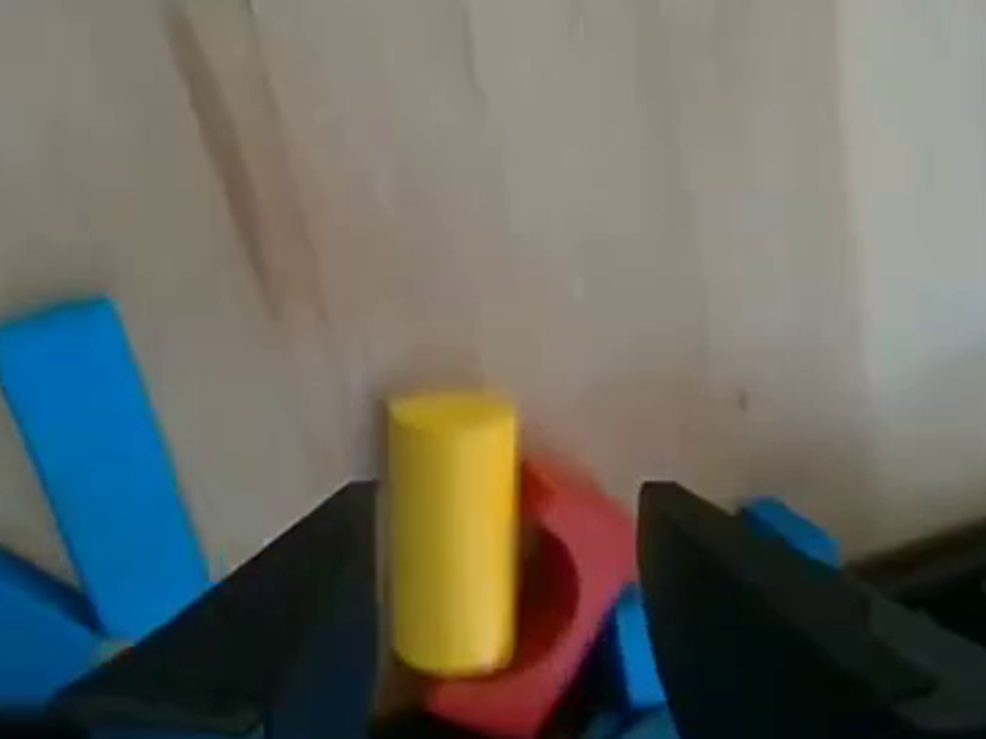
[INFO] Own-frame vertical end effector shift toward the red block located at (x=552, y=599): Down
[INFO] lateral move to align with the red block located at (x=552, y=599): Right by 1.8 cm
[INFO] tool tip to the red block located at (x=552, y=599) along axis: 8.4 cm
[INFO] range to the yellow cylinder located at (x=452, y=531) from gripper tips: 8.9 cm
